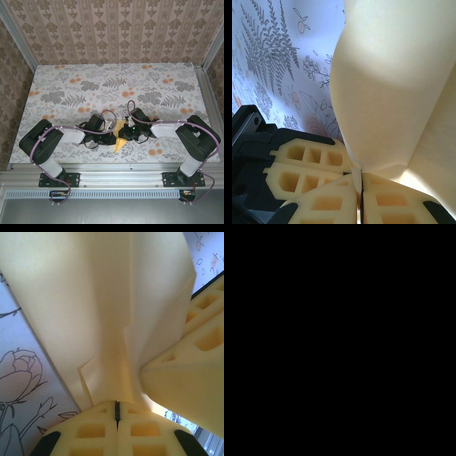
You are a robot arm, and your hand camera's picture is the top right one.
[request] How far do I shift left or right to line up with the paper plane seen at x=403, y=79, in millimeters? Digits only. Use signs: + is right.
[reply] +16
